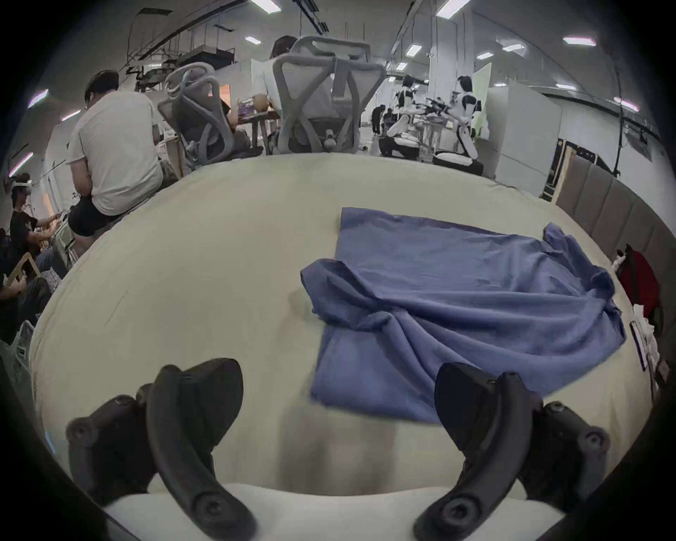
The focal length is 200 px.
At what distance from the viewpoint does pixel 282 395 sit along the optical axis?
0.123 meters

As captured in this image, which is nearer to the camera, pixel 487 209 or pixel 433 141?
pixel 487 209

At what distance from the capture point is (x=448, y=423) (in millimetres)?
63

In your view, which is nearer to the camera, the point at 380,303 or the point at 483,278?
the point at 380,303

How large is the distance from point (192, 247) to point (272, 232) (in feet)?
0.441

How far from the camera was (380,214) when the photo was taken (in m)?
0.297

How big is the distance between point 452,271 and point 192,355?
0.291m

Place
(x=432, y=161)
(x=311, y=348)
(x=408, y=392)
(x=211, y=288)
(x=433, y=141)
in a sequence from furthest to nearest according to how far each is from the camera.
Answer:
1. (x=433, y=141)
2. (x=432, y=161)
3. (x=211, y=288)
4. (x=311, y=348)
5. (x=408, y=392)

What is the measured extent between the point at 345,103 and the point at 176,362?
1.038 metres

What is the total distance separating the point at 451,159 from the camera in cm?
207.3

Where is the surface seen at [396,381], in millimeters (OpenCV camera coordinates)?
(43, 82, 130)

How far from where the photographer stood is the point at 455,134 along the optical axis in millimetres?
2192

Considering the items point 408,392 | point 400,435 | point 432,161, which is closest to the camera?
point 400,435

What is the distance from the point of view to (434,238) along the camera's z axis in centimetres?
27.2

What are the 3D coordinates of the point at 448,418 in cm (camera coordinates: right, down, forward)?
(4.9, 6.6, 6.5)

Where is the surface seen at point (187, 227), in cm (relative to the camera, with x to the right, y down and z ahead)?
(-29.4, -8.5, 31.1)

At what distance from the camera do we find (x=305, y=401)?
0.120 metres

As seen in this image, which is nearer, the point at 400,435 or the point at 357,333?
the point at 400,435

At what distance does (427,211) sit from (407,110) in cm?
326.5

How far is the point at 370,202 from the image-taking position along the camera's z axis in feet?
1.190

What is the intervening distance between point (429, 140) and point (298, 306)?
156.49 inches

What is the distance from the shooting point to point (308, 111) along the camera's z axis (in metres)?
0.714

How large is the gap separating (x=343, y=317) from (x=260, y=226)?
21.1 centimetres
